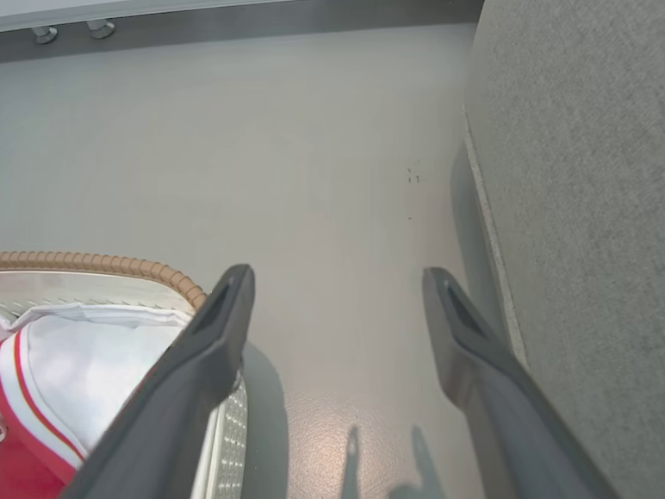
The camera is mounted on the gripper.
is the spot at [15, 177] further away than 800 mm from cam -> no
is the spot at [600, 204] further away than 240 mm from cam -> no
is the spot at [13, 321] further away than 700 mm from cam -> no
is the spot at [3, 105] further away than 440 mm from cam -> yes
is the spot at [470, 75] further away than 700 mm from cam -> no
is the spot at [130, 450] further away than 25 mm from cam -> yes
